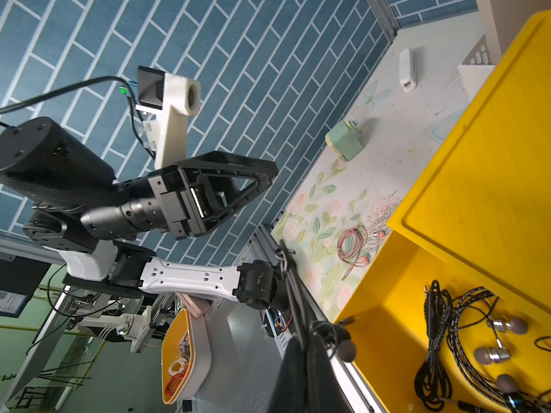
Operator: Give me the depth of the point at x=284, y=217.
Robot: 72.5 centimetres
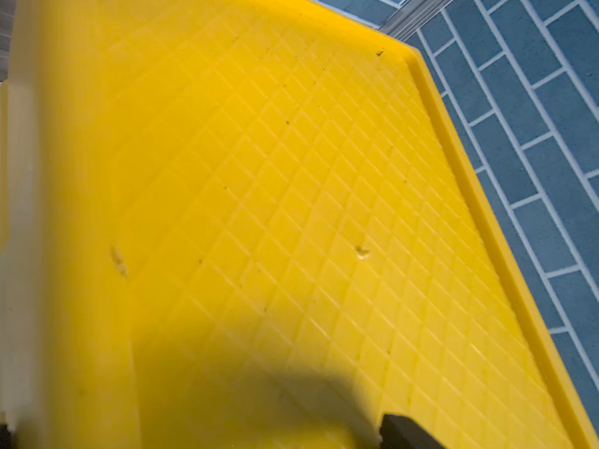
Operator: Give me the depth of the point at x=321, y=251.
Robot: 11.3 centimetres
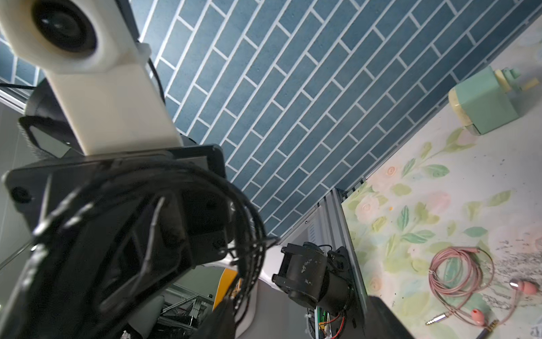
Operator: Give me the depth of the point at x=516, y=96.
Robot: 30.7 centimetres
